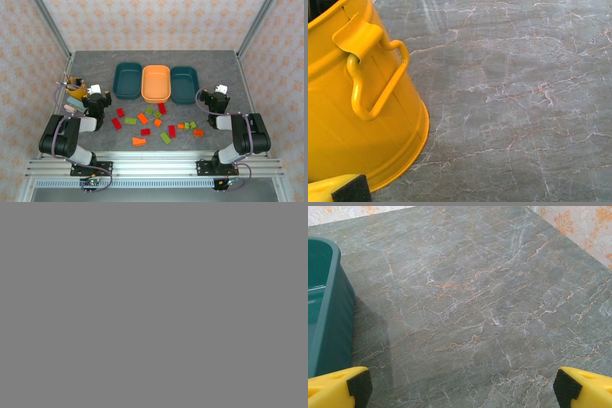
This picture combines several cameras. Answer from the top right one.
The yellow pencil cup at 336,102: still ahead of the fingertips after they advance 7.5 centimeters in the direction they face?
no
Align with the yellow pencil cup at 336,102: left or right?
left
